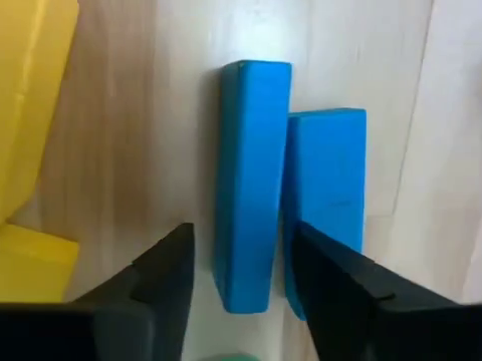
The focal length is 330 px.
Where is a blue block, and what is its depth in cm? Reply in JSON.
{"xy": [256, 80], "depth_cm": 8.6}
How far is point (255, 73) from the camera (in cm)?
8.6
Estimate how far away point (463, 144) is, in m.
0.12
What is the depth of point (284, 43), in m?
0.10
